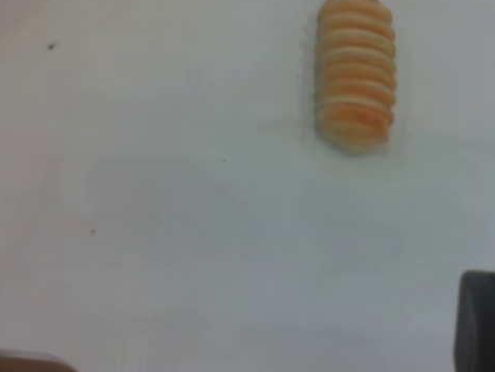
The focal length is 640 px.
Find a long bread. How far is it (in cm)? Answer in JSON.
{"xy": [356, 69], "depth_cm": 47.9}
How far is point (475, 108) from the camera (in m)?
0.522
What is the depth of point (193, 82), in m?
0.517
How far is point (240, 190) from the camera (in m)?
0.471
